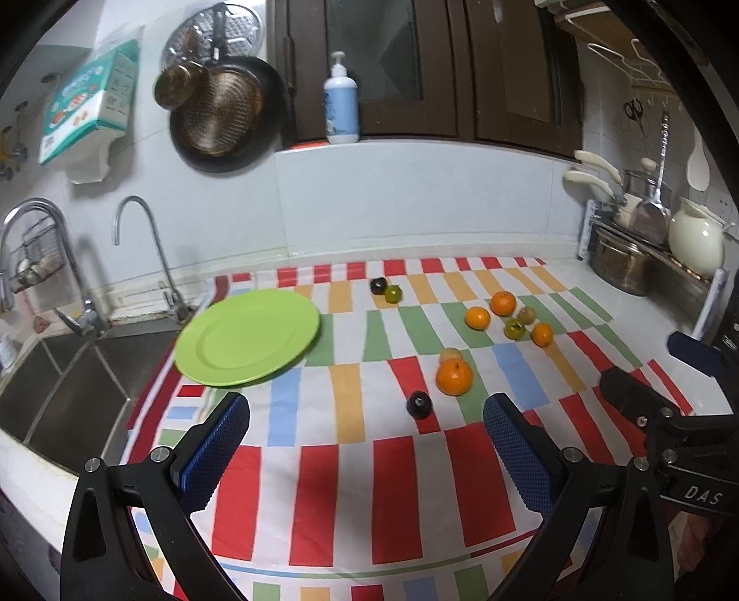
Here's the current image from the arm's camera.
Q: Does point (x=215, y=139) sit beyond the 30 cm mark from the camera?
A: Yes
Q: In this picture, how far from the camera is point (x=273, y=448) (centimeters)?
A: Roughly 24.1 cm
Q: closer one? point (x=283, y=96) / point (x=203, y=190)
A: Point (x=283, y=96)
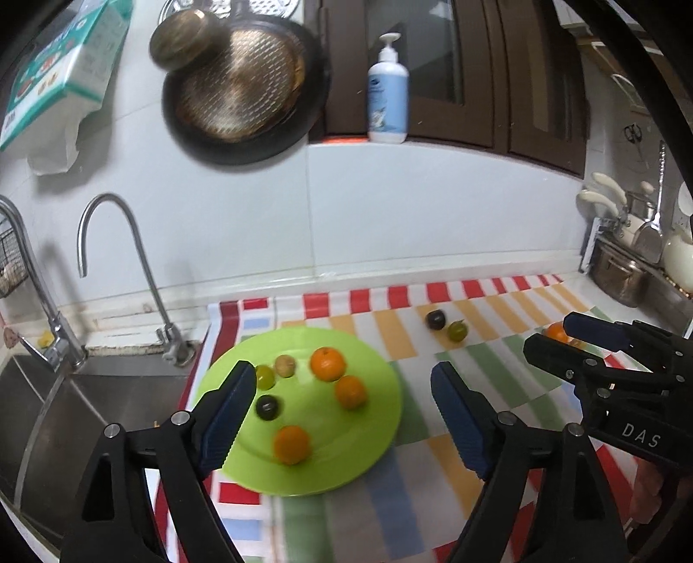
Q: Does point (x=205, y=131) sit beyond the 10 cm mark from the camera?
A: Yes
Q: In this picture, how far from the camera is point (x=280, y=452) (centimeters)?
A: Roughly 19.4 cm
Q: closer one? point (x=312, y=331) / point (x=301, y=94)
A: Point (x=301, y=94)
